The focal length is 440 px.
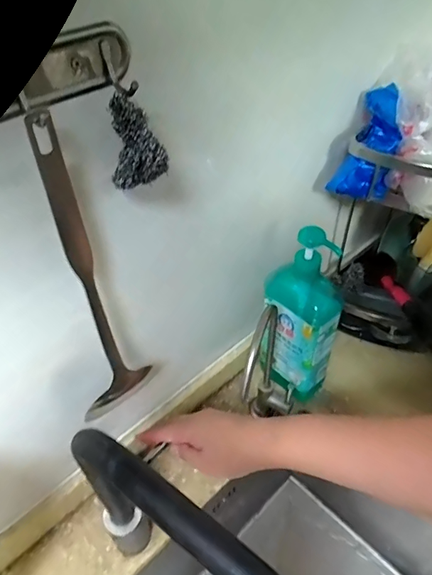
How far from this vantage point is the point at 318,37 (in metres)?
0.653

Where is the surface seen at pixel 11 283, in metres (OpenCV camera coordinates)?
(-0.164, -0.003, 0.352)

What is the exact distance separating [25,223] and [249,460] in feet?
1.000

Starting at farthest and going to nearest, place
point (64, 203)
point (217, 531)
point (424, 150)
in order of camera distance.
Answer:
point (424, 150)
point (64, 203)
point (217, 531)

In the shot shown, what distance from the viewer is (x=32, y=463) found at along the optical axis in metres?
0.486

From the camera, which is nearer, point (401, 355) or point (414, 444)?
point (414, 444)

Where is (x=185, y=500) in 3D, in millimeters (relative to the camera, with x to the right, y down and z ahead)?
(-19, 132, 272)

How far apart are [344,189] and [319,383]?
286mm

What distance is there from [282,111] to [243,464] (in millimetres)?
649

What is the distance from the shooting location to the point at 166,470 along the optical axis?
60.3cm

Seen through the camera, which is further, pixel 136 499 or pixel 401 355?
pixel 401 355

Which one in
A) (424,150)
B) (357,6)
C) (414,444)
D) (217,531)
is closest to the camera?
(217,531)

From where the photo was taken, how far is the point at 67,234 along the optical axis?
1.128ft

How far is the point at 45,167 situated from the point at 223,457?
0.324 metres

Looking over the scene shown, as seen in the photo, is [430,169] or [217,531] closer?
[217,531]

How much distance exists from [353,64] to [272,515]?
28.77 inches

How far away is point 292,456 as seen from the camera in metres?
0.419

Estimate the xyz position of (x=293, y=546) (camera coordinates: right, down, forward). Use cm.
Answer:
(12.8, 42.9, 72.9)

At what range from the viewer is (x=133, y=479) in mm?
276

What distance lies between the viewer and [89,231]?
1.169 feet

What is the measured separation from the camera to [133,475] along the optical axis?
278 millimetres

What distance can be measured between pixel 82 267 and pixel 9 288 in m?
0.059

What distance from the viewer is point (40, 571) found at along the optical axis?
521mm
